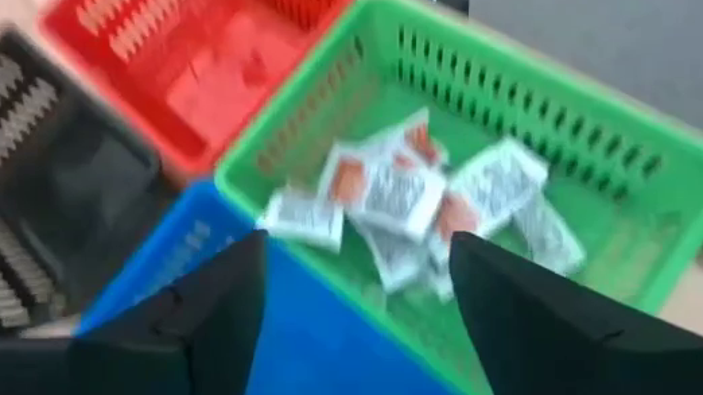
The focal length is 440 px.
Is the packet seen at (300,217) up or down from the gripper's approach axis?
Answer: down
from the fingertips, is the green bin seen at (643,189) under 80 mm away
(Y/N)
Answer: N
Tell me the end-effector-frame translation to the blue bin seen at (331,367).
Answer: 4 mm to the left, then 101 mm down, then 62 mm forward
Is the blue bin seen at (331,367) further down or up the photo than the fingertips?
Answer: down
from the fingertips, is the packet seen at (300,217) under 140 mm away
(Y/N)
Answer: Y
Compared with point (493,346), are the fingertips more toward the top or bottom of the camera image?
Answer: top
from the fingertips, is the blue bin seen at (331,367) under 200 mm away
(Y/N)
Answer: Y
